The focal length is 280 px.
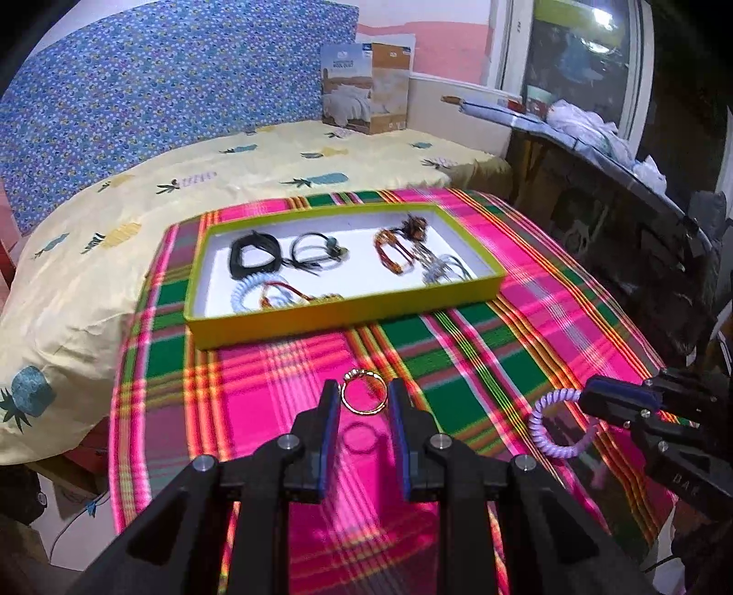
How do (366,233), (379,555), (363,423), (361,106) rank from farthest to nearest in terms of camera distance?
(361,106), (366,233), (363,423), (379,555)

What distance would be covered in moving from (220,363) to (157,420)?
67 mm

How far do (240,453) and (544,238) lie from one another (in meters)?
0.495

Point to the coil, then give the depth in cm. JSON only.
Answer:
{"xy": [560, 424], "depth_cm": 17.0}

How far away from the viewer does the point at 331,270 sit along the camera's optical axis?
0.272m

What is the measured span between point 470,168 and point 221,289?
38.85 inches

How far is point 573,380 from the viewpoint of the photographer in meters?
0.199

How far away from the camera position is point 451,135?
120.3 centimetres

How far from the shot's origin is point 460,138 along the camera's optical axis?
1.179 metres

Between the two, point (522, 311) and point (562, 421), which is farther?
point (522, 311)

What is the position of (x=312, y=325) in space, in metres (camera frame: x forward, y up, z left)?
(0.209, -0.008, 0.038)

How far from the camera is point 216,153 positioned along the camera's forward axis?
0.892 meters

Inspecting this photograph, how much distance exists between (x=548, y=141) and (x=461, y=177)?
0.403m

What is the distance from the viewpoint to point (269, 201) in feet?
1.242

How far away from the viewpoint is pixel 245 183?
640 millimetres

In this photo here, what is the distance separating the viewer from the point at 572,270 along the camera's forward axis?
0.331 metres

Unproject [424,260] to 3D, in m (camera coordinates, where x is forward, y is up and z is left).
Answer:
(0.291, 0.057, -0.066)

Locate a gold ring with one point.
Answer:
(364, 392)

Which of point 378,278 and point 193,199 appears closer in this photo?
point 378,278
